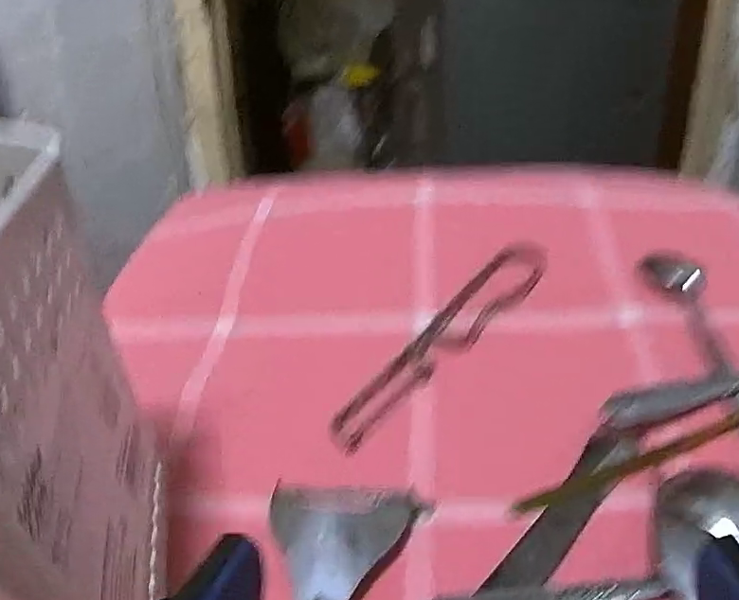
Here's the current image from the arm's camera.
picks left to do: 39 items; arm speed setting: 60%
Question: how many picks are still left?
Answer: 39 items

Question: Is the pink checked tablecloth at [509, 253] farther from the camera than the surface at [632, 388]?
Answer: Yes

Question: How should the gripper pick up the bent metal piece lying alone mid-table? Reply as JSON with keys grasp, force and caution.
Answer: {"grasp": "close the jaws across its long thin body near the middle", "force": "light", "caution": "it lies flat, so come in low without pressing hard on the table"}

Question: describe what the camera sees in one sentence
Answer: A pink table surface with white grid lines holds several metal utensils, with a perforated basket at the left and a doorway behind the table.

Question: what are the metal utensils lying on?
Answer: They're lying on the pink surface with white grid lines.

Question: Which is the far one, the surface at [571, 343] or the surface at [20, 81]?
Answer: The surface at [20, 81]

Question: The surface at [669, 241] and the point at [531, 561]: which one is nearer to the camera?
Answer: The point at [531, 561]

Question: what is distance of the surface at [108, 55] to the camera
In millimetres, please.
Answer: 628 millimeters

